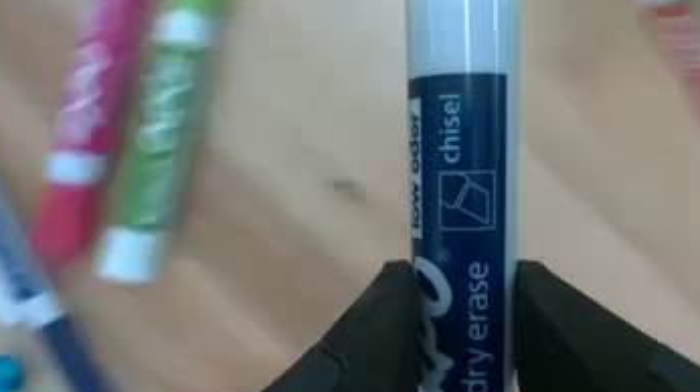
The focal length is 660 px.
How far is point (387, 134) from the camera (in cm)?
23.4
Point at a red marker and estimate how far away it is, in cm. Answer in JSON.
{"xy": [688, 47], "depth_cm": 22.7}
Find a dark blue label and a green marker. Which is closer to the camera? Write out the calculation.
Dark blue label: at (454, 100), depth: about 9.7 cm
Green marker: at (152, 168), depth: about 21.9 cm
Comparison: 9.7 < 21.9
Answer: dark blue label
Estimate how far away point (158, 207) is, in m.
0.222
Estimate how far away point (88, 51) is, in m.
0.219
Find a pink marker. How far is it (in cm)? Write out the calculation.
Pixel: (100, 83)
Edges: (67, 82), (128, 96)
Apparent size = sqrt((128 - 67)^2 + (96 - 82)^2) = 63 px
Real size: about 2.0 cm
Depth = focal length * real size / apparent size = 660 * 2.0 / 63 = 21.0 cm
